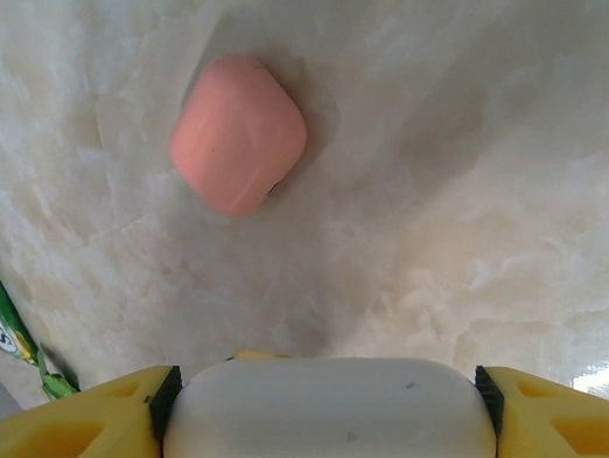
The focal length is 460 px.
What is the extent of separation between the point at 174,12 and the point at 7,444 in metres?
0.16

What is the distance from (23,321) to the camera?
18.72 inches

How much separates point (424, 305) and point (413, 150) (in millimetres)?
59

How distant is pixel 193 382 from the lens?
84mm

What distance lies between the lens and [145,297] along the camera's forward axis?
29.4cm

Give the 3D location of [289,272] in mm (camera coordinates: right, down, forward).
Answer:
(-6, 19, 202)

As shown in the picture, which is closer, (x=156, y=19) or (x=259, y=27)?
(x=259, y=27)

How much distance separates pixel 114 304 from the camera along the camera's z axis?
1.071ft

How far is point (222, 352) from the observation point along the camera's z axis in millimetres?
268

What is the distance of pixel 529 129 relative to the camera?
119 mm

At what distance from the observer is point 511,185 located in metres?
0.13

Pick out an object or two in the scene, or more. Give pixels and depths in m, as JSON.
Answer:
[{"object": "white charging case", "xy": [328, 431], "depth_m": 0.075}, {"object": "coral-pink case", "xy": [239, 136], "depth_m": 0.154}, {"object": "table", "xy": [513, 167], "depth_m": 0.126}]

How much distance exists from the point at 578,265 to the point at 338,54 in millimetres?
95

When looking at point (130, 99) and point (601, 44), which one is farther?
point (130, 99)

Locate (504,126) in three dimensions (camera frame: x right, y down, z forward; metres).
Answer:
(0.055, -0.028, 0.122)

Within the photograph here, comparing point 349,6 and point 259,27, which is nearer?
point 349,6

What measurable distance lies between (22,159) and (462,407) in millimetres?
326

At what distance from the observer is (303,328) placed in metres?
0.21
